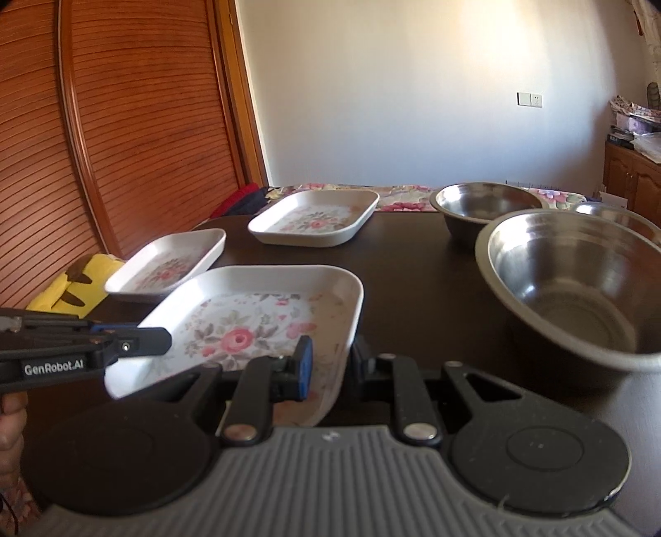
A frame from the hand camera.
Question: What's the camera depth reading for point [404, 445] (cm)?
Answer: The camera sees point [404, 445] at a depth of 5 cm.

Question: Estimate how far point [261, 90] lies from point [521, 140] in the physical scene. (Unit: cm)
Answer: The distance from point [521, 140] to point [261, 90] is 186 cm.

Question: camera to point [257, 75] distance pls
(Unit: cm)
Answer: Point [257, 75] lies at roughly 192 cm from the camera.

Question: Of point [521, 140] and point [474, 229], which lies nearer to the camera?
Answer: Between point [521, 140] and point [474, 229], the one closer to the camera is point [474, 229].

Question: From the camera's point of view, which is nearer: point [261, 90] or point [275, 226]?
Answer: When point [261, 90] and point [275, 226] are compared by distance to the camera, the closer is point [275, 226].

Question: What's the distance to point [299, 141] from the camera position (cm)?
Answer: The camera is separated from point [299, 141] by 211 cm.

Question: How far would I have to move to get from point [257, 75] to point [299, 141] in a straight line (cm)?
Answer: Between point [257, 75] and point [299, 141], the distance is 64 cm.

